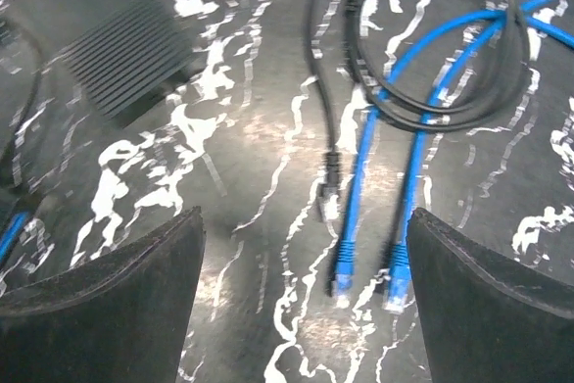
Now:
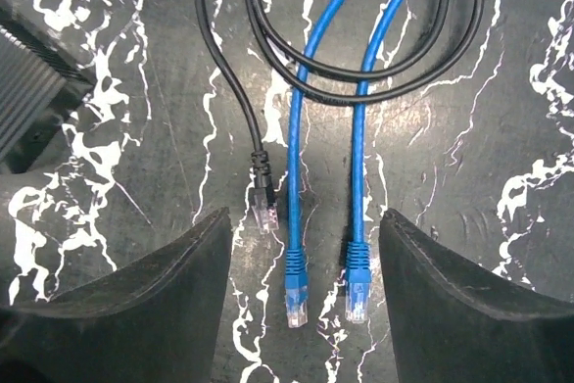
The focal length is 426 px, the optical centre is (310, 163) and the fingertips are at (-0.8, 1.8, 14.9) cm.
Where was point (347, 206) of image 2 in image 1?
[395, 213]
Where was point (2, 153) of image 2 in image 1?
[122, 106]
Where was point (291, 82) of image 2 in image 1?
[371, 102]
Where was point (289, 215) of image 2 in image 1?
[349, 210]
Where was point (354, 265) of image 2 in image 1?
[398, 263]
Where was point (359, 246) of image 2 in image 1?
[404, 247]
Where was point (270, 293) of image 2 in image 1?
[317, 278]
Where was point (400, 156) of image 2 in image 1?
[444, 181]
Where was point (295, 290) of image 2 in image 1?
[346, 276]
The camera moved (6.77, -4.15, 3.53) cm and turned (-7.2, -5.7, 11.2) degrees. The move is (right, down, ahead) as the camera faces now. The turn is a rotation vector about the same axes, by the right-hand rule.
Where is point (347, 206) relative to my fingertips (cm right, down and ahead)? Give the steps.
In image 1: (395, 213)
Lens distortion: small
Corrected for the turn = (395, 213) rotated by (7.2, 5.7, -11.2) degrees = (443, 138)
Shift in x = 443 - 347 = 96 px
Pixels from centre = 443 - 310 = 133 px
Depth = (focal length · move right - pixels from centre · move ahead) / shift = (426 · 6.77 - 133 · 3.53) / 96 = (2884.02 - 469.49) / 96 = 2414.53 / 96 = 25.2 cm
Right of the camera = (x - centre x) · depth / focal length = (347 - 310) · 25.2 / 426 = 2.2 cm
Down from the camera = (y - centre y) · depth / focal length = (206 - 163) · 25.2 / 426 = 2.5 cm
Offset = (right, down, depth) - fingertips = (2.2, 2.5, 25.2) - (-0.8, 1.8, 14.9) = (3.0, 0.7, 10.3) cm
If I closed now, would that point be between the fingertips? no
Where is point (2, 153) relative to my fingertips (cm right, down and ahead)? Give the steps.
In image 1: (122, 106)
Lens distortion: small
Corrected for the turn = (122, 106) rotated by (7.2, 5.7, -11.2) degrees = (155, 87)
Shift in x = 155 - 2 = 153 px
Pixels from centre = 155 - 310 = -155 px
Depth = (focal length · move right - pixels from centre · move ahead) / shift = (426 · 6.77 - (-155) · 3.53) / 153 = (2884.02 - (-547.15)) / 153 = 3431.17 / 153 = 22.4 cm
Right of the camera ≈ -16.4 cm
Down from the camera ≈ -0.5 cm
Offset = (right, down, depth) - fingertips = (-16.4, -0.5, 22.4) - (-0.8, 1.8, 14.9) = (-15.6, -2.3, 7.5) cm
If I closed now, would that point be between the fingertips? no
